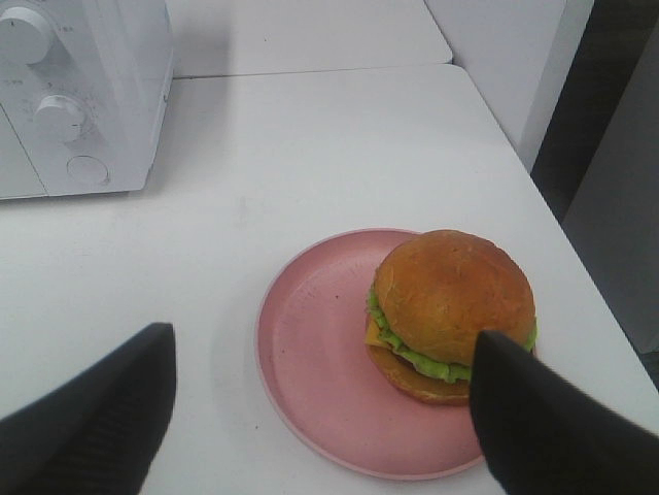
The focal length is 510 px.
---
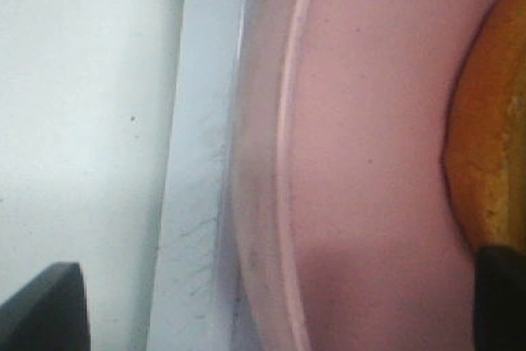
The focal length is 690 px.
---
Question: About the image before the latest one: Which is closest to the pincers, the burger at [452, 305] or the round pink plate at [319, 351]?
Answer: The burger.

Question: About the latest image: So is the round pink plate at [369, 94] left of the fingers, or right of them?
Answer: Right.

